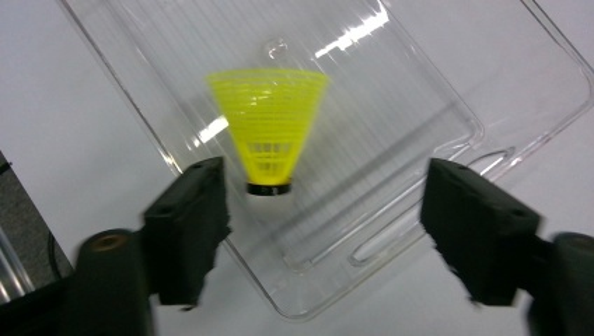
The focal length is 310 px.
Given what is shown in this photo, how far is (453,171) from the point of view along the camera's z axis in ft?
0.286

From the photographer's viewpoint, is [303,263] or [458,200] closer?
[458,200]

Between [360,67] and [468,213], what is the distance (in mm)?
145

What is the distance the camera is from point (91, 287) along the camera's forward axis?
0.054 metres

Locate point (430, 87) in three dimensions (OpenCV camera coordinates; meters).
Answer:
(0.087, -0.053, 0.197)

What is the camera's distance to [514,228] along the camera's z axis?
64 mm

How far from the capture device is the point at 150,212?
70 millimetres

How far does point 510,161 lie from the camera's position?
0.628 feet

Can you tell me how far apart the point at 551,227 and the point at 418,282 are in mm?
90

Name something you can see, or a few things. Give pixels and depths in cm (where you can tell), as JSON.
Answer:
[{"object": "clear plastic bin", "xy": [391, 132]}, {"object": "yellow shuttlecock", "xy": [269, 132], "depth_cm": 15.9}]

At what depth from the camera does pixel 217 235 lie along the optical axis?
0.092m

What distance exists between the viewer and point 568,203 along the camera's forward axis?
18.9cm

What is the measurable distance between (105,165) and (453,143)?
0.738ft

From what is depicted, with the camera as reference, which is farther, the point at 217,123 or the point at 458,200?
the point at 217,123

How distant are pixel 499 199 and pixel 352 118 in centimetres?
13.1

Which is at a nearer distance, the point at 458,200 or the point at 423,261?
the point at 458,200

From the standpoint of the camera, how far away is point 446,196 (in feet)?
0.283

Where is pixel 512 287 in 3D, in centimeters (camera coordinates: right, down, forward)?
(4.9, 2.7, 6.8)
